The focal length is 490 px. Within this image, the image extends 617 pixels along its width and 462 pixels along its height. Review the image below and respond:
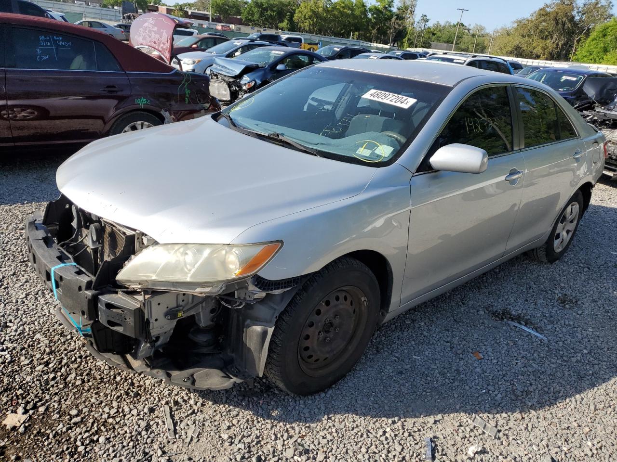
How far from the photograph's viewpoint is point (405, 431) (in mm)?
2551

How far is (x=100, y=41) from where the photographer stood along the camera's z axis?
228 inches

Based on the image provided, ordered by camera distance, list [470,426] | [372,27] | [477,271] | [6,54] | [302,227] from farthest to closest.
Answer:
1. [372,27]
2. [6,54]
3. [477,271]
4. [470,426]
5. [302,227]

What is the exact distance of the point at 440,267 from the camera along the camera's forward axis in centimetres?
313

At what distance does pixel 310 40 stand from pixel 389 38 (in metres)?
42.7

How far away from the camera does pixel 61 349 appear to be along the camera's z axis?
2.85m

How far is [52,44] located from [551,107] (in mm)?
5174

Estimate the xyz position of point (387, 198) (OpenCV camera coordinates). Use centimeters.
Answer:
(42, -17, 260)

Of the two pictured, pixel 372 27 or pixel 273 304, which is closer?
pixel 273 304

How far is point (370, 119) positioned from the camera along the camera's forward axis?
309 cm

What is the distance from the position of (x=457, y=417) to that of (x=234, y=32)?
43.0 m

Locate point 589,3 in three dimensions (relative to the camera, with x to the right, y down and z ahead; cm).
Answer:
(3362, -2727, 5909)

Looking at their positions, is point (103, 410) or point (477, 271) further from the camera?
point (477, 271)

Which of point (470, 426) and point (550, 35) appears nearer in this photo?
point (470, 426)

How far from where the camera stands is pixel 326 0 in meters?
75.3

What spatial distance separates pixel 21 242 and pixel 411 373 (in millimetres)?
3269

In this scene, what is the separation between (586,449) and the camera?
2.58 meters

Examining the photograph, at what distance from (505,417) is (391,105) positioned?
1946 millimetres

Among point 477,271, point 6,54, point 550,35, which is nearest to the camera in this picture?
point 477,271

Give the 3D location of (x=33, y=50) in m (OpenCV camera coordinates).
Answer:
(-3.00, -1.97, 5.39)

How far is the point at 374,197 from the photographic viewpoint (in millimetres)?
2549

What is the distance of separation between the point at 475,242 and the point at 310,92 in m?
1.55

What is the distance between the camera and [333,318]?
102 inches
